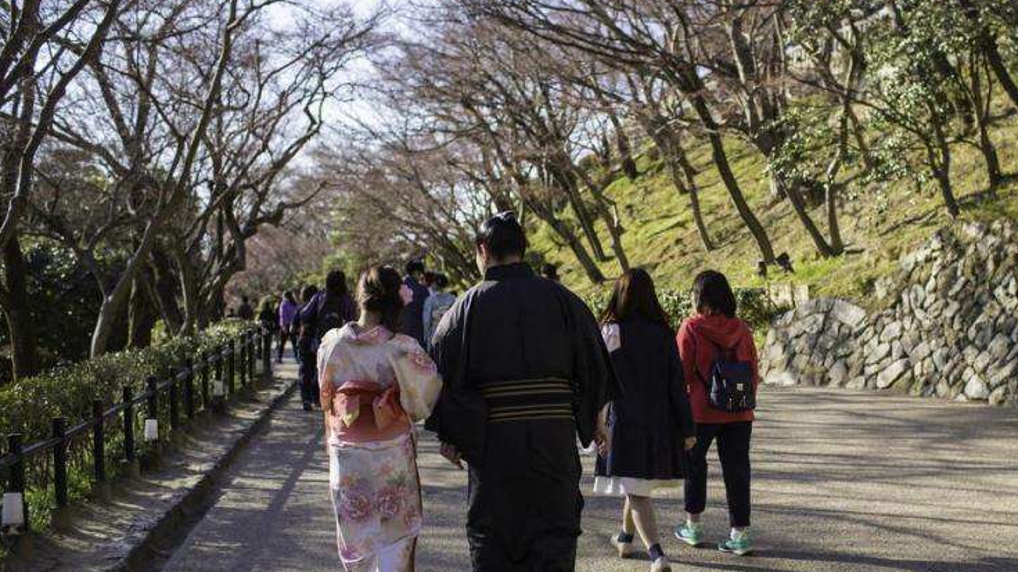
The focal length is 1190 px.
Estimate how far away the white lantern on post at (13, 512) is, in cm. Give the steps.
Edges: (13, 491), (13, 532)
Actual size ≈ 21.3 cm
Apparent size = 532 - 491 = 41 px
Distance = focal length × actual size / apparent size = 1190 × 21.3 / 41 = 618.2 cm
